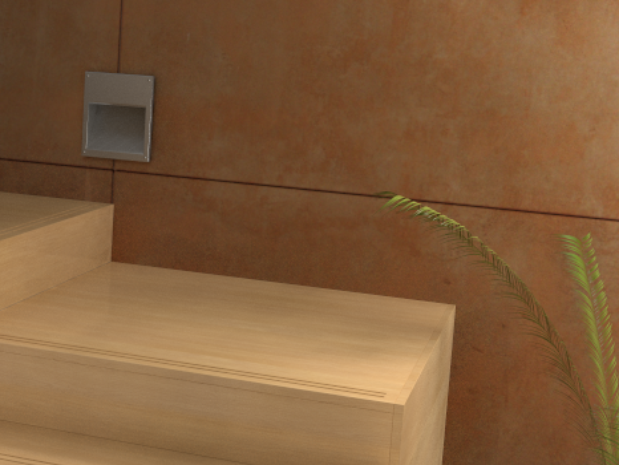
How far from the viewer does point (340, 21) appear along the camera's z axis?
3.35m

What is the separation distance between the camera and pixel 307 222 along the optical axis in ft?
11.3

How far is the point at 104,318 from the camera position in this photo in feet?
9.58

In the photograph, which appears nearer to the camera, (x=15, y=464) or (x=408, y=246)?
(x=15, y=464)

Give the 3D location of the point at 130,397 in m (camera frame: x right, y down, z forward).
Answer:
(-0.39, 0.36, 2.57)

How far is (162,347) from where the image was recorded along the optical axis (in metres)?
2.70

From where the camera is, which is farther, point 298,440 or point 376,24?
point 376,24

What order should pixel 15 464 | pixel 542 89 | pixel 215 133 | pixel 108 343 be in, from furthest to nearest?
pixel 215 133
pixel 542 89
pixel 108 343
pixel 15 464

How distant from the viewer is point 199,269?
11.7 ft

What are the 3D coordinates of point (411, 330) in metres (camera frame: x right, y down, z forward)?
(0.26, 0.25, 3.07)

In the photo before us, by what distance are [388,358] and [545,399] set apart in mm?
782

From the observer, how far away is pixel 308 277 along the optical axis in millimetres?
3482

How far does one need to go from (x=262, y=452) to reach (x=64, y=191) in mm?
1412

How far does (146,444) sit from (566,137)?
56.9 inches

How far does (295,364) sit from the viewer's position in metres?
2.66

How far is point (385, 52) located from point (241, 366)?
114 centimetres

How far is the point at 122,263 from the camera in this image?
3596mm

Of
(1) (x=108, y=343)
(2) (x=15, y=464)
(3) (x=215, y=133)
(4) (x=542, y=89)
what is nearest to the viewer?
(2) (x=15, y=464)

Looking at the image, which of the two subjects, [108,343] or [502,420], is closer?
[108,343]

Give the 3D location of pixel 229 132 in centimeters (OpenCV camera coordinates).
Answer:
(-24, -30, 347)

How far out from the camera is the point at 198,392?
2532 millimetres

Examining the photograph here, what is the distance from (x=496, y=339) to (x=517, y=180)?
452 mm

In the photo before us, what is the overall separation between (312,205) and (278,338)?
67 cm
